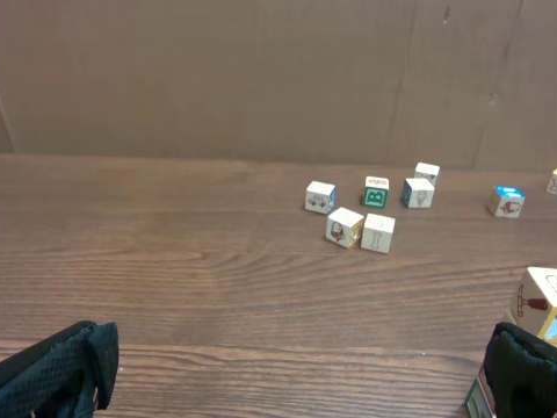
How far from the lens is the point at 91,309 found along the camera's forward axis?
326mm

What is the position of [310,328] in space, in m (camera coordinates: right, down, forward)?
(0.027, 0.100, 0.315)

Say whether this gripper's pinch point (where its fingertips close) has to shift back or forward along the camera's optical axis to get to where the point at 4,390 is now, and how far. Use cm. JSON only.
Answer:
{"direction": "back", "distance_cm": 3.2}

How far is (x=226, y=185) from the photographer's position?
0.542m

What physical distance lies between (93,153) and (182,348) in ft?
1.507

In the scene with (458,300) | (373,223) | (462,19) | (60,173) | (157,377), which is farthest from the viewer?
(60,173)

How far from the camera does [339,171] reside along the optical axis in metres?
0.593

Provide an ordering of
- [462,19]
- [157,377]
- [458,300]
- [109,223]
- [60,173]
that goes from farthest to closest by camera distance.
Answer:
[60,173]
[462,19]
[109,223]
[458,300]
[157,377]

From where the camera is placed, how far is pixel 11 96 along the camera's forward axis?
23.26 inches

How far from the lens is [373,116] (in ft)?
1.896

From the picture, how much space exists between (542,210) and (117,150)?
64.7cm

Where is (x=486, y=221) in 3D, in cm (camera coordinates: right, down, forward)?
(26.6, 1.6, 47.4)

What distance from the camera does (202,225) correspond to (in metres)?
0.448

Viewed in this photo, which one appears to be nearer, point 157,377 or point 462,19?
point 157,377

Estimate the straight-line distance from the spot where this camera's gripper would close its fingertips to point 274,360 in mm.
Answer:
208

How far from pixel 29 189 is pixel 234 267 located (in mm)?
335

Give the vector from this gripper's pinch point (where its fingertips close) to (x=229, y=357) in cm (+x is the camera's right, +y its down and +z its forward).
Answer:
(-3.8, 7.9, 19.3)

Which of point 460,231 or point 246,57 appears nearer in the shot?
point 460,231

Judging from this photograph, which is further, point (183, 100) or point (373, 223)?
point (183, 100)

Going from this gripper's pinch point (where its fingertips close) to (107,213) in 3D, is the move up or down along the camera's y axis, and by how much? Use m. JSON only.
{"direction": "up", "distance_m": 0.029}

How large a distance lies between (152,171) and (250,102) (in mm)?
181

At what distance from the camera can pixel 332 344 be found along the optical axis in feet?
0.989

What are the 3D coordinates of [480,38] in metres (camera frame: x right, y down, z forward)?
(0.279, -0.234, 0.511)

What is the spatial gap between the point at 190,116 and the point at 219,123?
4.6 centimetres

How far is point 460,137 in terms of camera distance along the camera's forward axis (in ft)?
1.933

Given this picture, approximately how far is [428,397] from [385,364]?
3.7 centimetres

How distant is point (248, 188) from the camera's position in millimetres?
533
